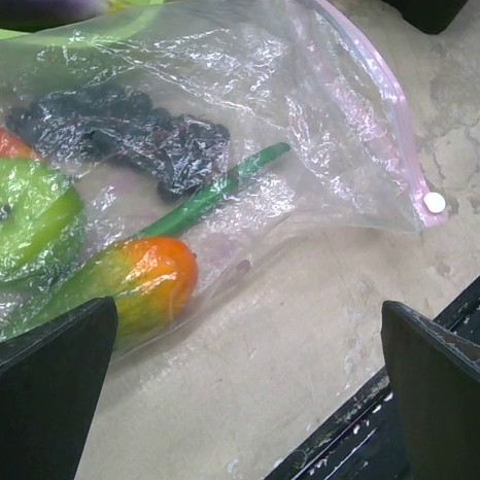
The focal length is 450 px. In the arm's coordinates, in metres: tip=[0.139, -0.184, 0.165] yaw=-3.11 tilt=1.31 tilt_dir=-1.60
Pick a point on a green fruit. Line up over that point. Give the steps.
Green fruit: pixel (10, 207)
Spot straight below the gripper: (205, 380)
Gap right in the picture ~ -0.114 m
Gap up in the picture ~ 0.073 m
Picture right, in the arm's axes = (cos(yaw), sin(yaw)) = (cos(-3.11), sin(-3.11)) = (-1.000, -0.032)
Picture up, in the arm's axes = (-sin(yaw), cos(yaw)) = (0.032, -1.000)
Move = gap right * picture right + gap up * picture up = -0.114 * (-1.000, -0.032) + 0.073 * (0.032, -1.000) = (0.116, -0.069) m
New position = tip + move = (0.139, -0.184) + (0.116, -0.069) = (0.255, -0.253) m
Distance to move = sqrt(0.116**2 + (-0.069)**2) = 0.135 m
Lined up before the move (within 0.02 m)? 0.135 >= 0.02, so no
